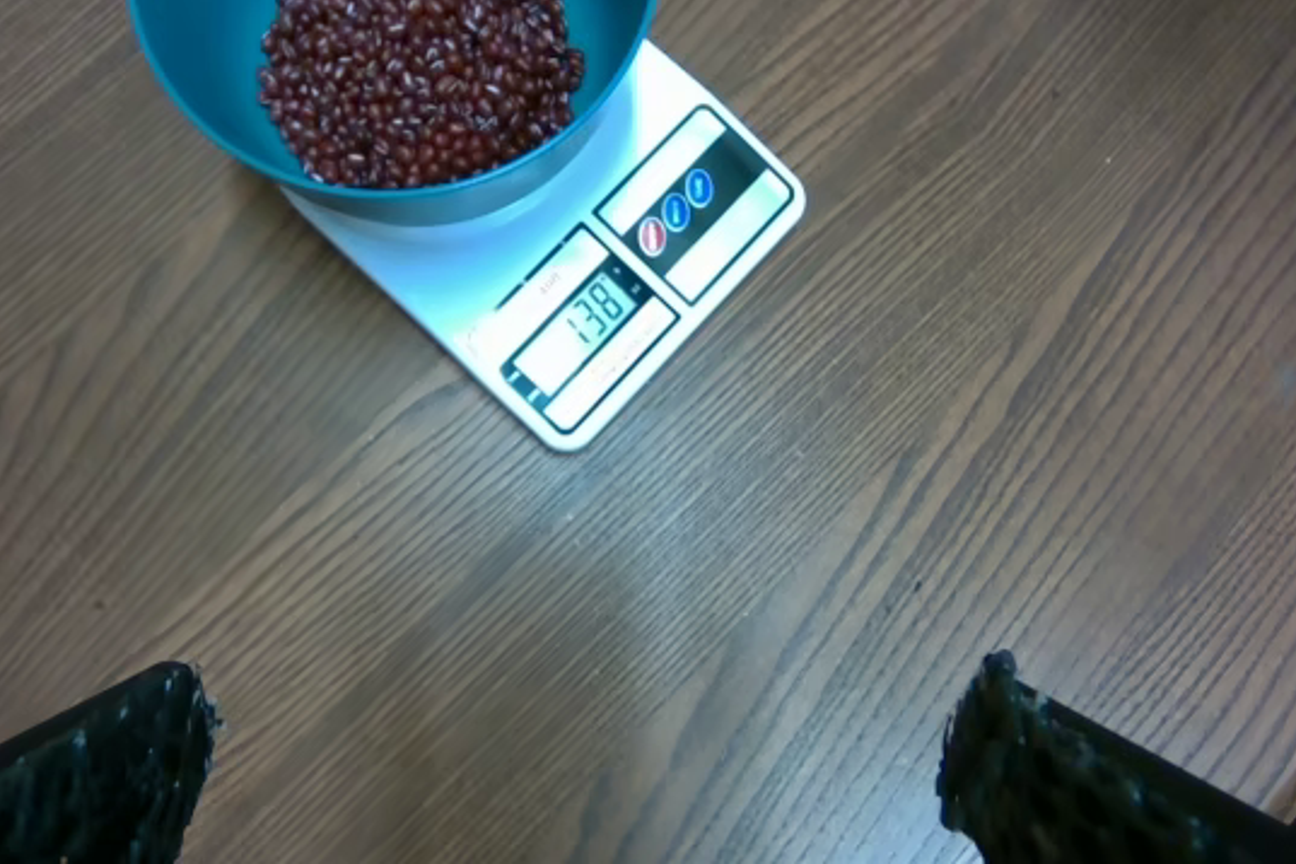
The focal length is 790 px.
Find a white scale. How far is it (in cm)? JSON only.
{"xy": [558, 288], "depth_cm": 31.2}
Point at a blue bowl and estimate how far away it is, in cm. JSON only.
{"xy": [220, 42], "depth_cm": 27.8}
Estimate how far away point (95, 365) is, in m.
0.325
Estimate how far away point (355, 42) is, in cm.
28.6
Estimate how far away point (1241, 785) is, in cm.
31.0
